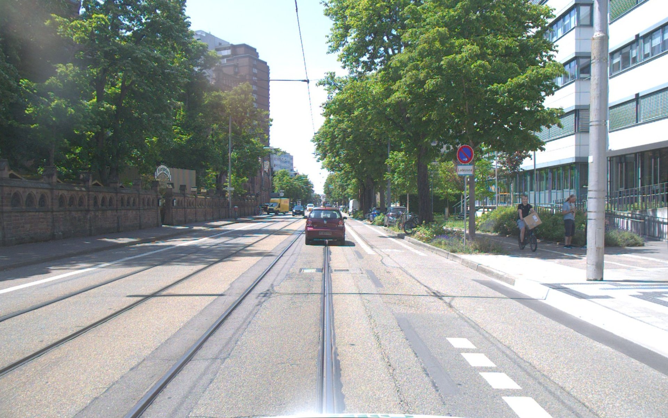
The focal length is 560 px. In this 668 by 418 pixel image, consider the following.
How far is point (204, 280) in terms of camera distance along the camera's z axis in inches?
456

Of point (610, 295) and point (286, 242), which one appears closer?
point (610, 295)

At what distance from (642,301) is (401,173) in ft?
87.4

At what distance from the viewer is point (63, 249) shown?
19421 millimetres

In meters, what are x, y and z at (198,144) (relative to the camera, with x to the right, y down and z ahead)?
(-13.69, -5.67, 54.76)

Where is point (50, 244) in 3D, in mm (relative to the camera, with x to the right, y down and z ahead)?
(-10936, 1392, 21305)

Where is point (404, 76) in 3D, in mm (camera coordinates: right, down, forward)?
(2256, -4286, 19624)

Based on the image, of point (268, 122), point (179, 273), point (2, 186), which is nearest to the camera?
point (179, 273)

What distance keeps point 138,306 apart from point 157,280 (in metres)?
3.05

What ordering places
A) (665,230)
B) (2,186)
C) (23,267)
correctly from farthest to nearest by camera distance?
(665,230)
(2,186)
(23,267)

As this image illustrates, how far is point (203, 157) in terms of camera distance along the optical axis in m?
56.8

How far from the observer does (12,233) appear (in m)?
19.4

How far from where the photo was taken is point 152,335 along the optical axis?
21.9 ft

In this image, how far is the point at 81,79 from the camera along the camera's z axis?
27504 millimetres

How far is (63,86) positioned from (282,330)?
2540 cm

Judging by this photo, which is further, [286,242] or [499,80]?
[286,242]

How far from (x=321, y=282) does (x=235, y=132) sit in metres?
64.0

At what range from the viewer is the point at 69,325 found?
286 inches

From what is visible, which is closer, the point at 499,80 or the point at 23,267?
the point at 23,267

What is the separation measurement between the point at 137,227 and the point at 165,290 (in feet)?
78.4

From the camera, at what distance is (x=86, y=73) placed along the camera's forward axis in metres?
27.5

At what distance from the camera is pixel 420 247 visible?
21.8m

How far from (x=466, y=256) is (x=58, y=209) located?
55.1ft
